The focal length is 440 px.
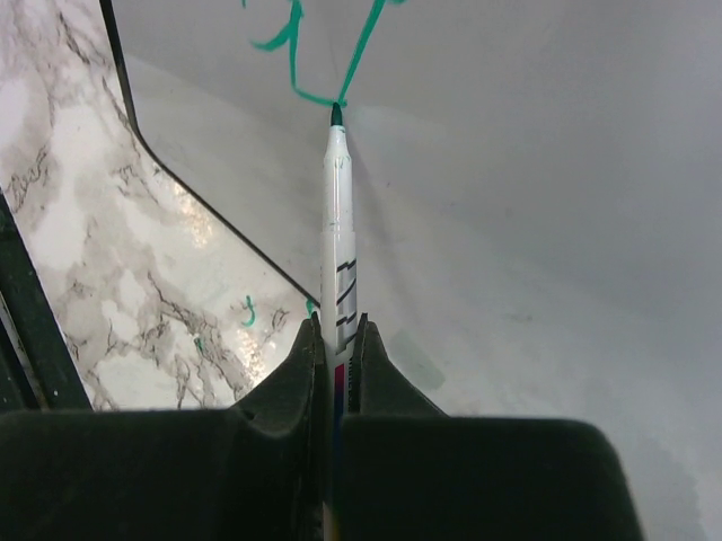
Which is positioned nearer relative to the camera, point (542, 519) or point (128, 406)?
point (542, 519)

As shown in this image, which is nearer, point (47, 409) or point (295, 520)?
point (295, 520)

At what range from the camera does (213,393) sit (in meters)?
0.266

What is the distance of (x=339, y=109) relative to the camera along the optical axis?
0.430 ft

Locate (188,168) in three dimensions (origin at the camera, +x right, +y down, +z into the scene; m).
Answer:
(-0.092, -0.055, 0.233)

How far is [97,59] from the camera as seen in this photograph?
0.809 feet

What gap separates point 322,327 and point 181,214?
0.565 feet

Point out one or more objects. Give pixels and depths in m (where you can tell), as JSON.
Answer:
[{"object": "fresh green stroke", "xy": [292, 70]}, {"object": "white marker", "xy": [339, 225], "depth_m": 0.119}]

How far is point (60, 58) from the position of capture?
245 millimetres

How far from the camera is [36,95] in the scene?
9.69 inches

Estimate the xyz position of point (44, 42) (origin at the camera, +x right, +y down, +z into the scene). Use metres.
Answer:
(-0.178, -0.129, 0.244)

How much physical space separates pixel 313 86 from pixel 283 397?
3.72 inches

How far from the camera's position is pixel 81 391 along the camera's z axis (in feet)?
0.865

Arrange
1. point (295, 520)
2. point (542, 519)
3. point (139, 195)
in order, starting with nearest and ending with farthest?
point (542, 519) < point (295, 520) < point (139, 195)

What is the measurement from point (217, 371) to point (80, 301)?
0.292 ft

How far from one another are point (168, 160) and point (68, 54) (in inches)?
3.41

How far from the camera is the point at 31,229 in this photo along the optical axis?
252mm

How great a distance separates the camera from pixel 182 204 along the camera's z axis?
0.256 meters
